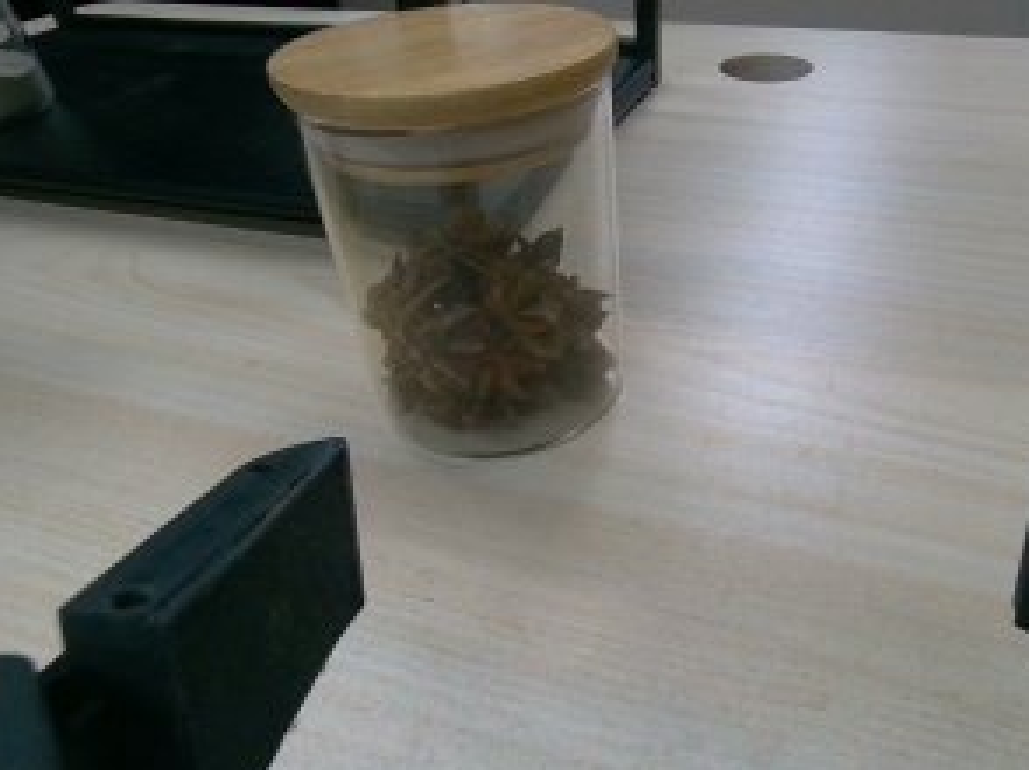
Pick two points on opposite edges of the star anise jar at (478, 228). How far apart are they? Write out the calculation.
Physical span ≈ 5.9 cm
Edge pixels: (329, 231), (613, 227)
Span in pixels = √((613 - 329)² + (231 - 227)²) = 284 px
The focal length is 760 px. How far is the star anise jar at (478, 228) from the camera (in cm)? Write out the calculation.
Depth = focal length × physical span / span in pixels = 760 × 5.9 / 284 = 15.8 cm
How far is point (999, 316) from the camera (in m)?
0.220
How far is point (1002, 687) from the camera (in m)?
0.134
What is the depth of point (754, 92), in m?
0.373
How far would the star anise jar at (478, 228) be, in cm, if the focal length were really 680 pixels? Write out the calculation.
Depth = focal length × physical span / span in pixels = 680 × 5.9 / 284 = 14.1 cm
